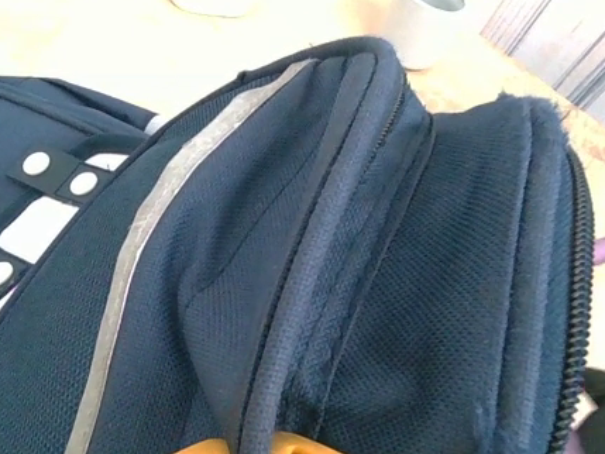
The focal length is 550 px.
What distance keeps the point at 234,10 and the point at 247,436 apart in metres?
0.554

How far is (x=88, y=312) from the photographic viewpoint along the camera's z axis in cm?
13.8

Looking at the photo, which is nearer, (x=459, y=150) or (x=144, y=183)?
(x=459, y=150)

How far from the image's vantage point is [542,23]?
28.54 inches

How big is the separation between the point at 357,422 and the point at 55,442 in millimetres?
77

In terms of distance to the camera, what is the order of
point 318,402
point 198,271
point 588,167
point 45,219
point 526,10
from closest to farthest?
point 318,402
point 198,271
point 45,219
point 588,167
point 526,10

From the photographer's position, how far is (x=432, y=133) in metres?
0.131

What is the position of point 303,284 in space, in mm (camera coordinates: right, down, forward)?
(0, 9, 89)

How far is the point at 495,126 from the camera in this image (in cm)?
12.5

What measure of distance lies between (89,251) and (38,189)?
0.513ft

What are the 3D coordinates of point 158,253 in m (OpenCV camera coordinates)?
(-0.032, 0.006, 0.121)

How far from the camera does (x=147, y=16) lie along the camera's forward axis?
53.4 cm

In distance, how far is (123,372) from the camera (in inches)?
4.60

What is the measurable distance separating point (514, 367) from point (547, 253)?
2.3 centimetres

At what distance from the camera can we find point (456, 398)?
0.094m

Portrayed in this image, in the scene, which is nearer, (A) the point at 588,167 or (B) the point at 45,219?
(B) the point at 45,219

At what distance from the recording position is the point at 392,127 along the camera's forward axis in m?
0.119

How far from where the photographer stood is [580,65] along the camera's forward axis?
72.2 cm

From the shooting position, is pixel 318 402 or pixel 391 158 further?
pixel 391 158

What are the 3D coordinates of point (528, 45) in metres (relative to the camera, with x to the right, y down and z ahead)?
(0.286, -0.230, 0.747)

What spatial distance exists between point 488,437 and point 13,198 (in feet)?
0.884

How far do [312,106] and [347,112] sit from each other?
0.026 meters

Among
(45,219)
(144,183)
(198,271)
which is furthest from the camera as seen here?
(45,219)
